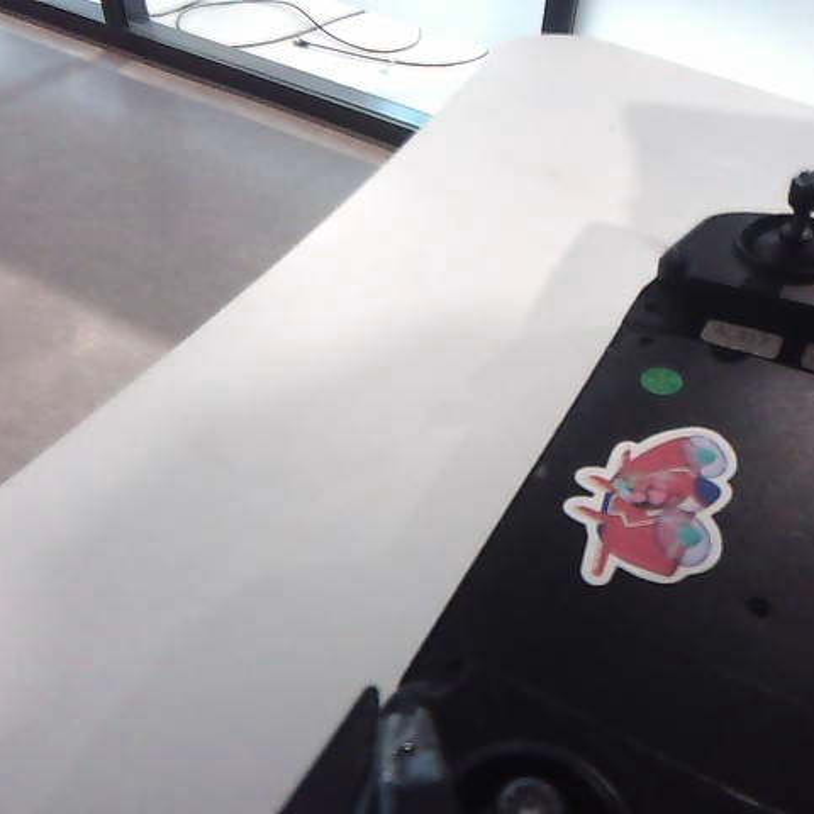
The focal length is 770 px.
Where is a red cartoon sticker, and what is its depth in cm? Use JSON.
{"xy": [652, 504], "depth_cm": 16.4}
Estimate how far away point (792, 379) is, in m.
0.194
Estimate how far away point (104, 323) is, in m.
1.212
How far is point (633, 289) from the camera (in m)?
0.274
